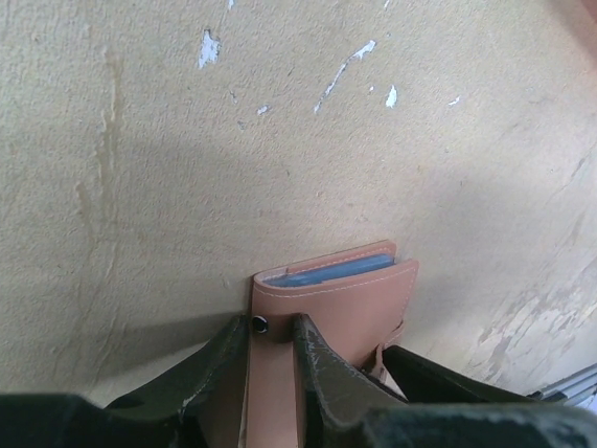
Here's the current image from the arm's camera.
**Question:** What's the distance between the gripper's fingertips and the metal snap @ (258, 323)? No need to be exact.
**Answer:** Approx. 4 mm.

